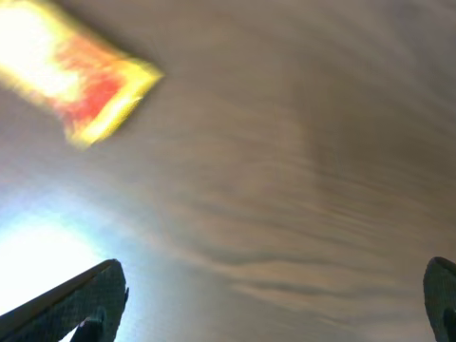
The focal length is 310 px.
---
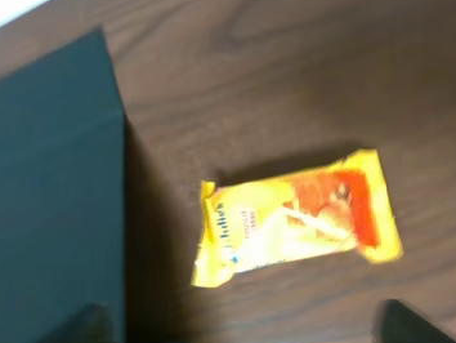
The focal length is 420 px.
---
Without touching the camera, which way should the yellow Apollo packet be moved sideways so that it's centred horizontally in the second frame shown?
left
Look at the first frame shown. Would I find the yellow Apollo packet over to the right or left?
left
